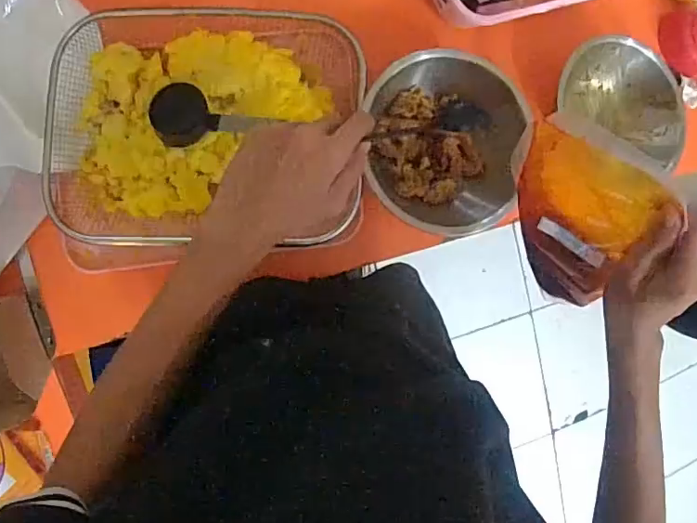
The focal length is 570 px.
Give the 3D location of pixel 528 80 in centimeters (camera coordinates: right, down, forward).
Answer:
(19.7, -20.1, 58.5)

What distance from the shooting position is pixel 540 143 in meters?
0.360

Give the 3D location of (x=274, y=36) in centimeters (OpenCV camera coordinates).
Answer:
(-7.3, -21.4, 51.1)

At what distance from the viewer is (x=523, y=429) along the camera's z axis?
63.85 inches

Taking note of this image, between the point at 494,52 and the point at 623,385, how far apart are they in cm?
38.6

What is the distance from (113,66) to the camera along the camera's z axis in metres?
0.499

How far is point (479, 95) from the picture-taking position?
56.2 centimetres

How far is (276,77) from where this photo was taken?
0.521m

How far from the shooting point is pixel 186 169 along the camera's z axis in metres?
0.525

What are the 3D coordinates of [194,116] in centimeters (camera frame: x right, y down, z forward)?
(-14.3, -13.3, 50.0)

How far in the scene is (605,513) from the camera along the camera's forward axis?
15.71 inches

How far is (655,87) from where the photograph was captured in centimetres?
56.6

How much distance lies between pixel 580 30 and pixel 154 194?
0.504m

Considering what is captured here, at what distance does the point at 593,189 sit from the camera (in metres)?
0.350
